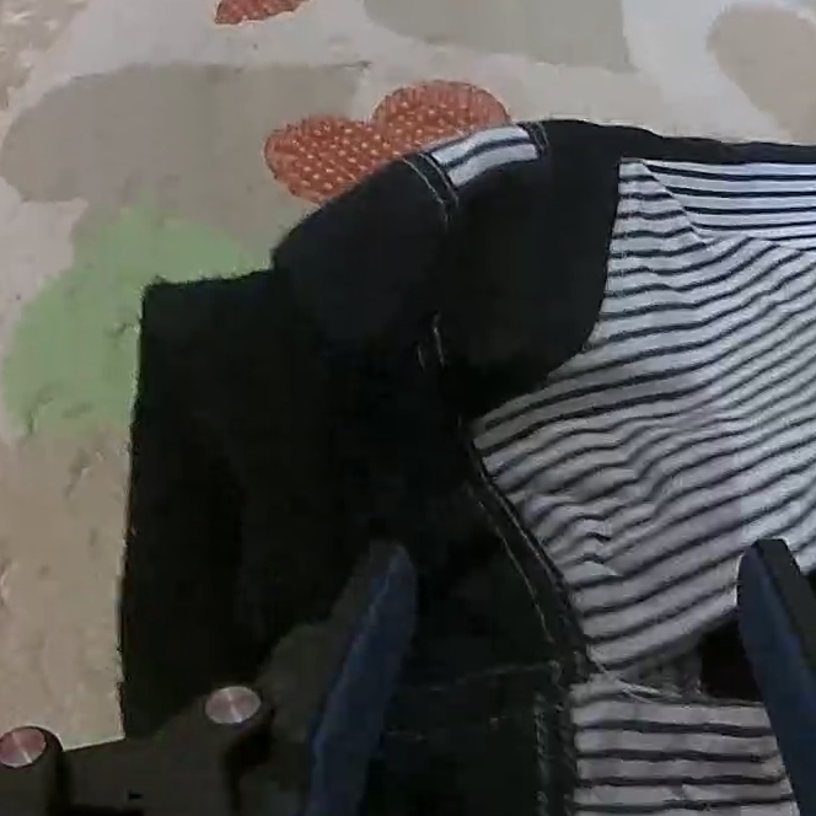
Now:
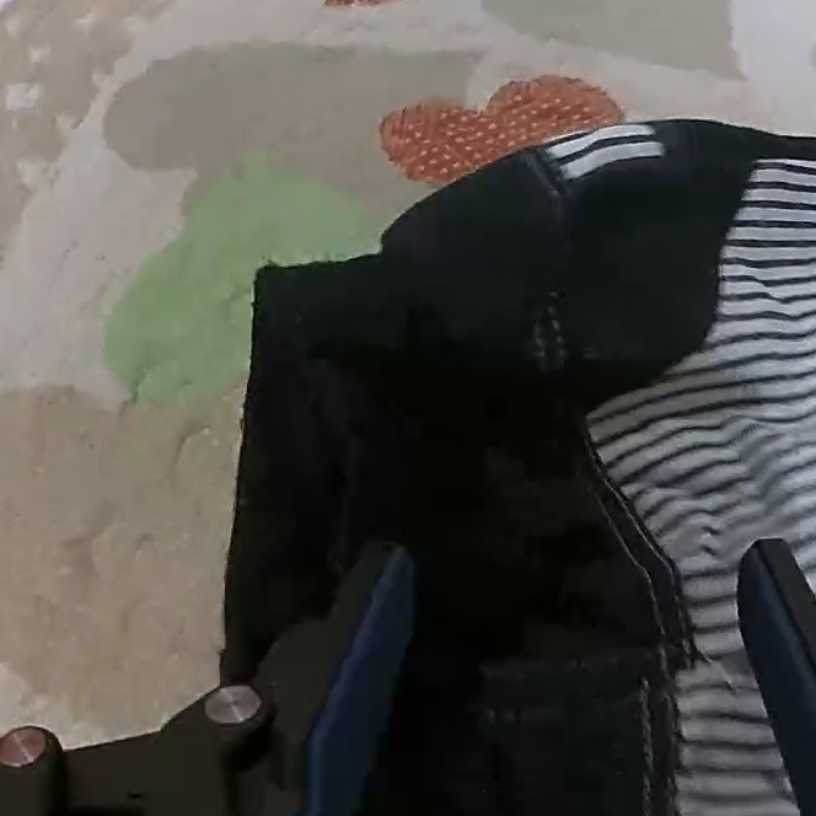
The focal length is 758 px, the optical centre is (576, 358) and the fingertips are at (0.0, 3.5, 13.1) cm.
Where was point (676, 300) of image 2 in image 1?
[559, 303]
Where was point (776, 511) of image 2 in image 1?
[666, 513]
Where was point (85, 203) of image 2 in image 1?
out of view
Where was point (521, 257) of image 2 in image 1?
[407, 266]
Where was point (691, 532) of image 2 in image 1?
[578, 539]
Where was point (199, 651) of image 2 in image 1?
[101, 683]
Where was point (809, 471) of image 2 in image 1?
[700, 469]
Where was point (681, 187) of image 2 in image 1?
[564, 188]
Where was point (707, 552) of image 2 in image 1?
[594, 560]
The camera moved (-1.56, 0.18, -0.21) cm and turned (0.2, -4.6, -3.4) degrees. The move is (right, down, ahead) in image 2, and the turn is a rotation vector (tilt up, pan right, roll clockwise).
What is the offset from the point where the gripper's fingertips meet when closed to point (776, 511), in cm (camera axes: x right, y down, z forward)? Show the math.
In image 1: (666, 513)
Lens distortion: too large to triangulate
Depth by eye ≈ 18.0 cm
Right of the camera ≈ 4.9 cm
Down from the camera ≈ 3.8 cm
Offset = (right, down, depth) − fingertips = (4.9, 3.8, 18.0) − (0.0, 3.5, 13.1) = (4.9, 0.3, 4.9) cm
Between the fingers? no
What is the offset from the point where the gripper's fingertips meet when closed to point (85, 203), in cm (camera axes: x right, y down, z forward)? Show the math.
In image 1: out of view, so can't triangulate
Depth by eye ≈ 21.4 cm
Right of the camera ≈ -16.7 cm
Down from the camera ≈ -5.3 cm
Offset = (right, down, depth) − fingertips = (-16.7, -5.3, 21.4) − (0.0, 3.5, 13.1) = (-16.7, -8.8, 8.3) cm
Between the fingers? no
